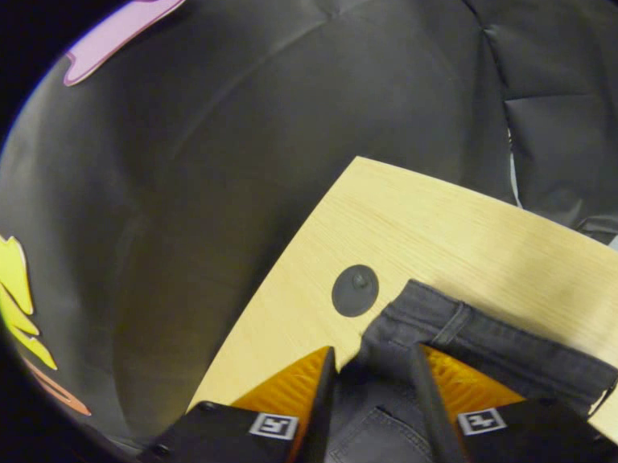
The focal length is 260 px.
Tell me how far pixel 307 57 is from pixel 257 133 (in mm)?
124

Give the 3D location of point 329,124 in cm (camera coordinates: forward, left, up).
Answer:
(31.1, -2.0, 15.8)

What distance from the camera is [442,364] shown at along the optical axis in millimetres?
98

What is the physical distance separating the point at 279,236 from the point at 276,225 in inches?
0.82

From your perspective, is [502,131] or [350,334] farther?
[502,131]

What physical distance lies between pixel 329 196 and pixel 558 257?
0.287m

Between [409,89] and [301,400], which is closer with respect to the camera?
[301,400]

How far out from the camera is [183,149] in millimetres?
249

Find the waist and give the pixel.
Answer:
[488, 341]

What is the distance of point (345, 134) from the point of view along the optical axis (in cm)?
32.7

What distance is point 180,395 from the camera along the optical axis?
396mm

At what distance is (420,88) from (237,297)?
447 mm

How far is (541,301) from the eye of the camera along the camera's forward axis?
0.115 meters

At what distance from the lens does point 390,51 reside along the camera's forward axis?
26.2 centimetres

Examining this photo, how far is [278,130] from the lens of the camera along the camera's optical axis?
11.44 inches

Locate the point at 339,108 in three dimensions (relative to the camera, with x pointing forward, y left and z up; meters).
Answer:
(0.303, -0.031, 0.182)

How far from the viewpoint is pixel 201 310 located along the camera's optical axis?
0.350 meters

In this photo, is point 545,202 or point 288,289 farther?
point 545,202
